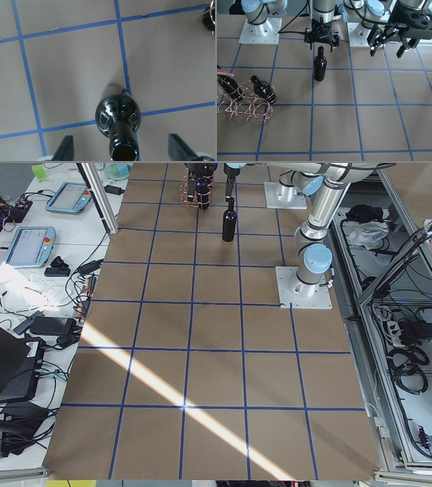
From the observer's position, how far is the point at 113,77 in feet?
1.266

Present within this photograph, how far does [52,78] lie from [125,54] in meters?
0.191

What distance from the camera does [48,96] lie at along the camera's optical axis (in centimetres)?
39.2

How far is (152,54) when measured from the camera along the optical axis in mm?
379

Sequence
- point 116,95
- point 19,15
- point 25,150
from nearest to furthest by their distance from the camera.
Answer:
point 116,95 < point 19,15 < point 25,150

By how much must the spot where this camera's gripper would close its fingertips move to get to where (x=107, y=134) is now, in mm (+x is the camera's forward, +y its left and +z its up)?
(62, 13, -19)

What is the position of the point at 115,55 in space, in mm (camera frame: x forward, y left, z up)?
(380, -15, 60)

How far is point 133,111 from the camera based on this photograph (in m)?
0.230

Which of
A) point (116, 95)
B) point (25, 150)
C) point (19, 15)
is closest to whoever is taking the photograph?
point (116, 95)

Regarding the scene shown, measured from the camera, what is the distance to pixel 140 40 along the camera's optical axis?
1.233 feet

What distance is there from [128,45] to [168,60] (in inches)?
4.17

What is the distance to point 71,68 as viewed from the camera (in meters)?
0.384

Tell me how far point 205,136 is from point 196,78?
6.14 inches

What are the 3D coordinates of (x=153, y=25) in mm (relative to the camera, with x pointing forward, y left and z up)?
(372, -104, 130)

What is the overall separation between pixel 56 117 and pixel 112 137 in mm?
277

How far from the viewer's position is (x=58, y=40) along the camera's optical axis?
0.376 m

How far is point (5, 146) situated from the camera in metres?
0.407

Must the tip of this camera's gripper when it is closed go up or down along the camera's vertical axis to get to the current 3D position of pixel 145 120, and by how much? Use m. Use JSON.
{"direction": "down", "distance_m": 0.046}

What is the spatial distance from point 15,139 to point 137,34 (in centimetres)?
41.2

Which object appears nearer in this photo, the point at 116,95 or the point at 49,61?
the point at 116,95

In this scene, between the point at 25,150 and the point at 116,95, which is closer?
the point at 116,95

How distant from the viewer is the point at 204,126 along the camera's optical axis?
0.399 meters

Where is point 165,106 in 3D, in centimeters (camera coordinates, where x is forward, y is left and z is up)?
(39.4, -14.2, -6.9)

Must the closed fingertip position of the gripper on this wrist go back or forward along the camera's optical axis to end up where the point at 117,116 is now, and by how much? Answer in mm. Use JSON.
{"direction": "forward", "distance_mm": 50}

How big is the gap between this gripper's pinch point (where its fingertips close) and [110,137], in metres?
0.013

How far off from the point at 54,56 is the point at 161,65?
26.4 cm
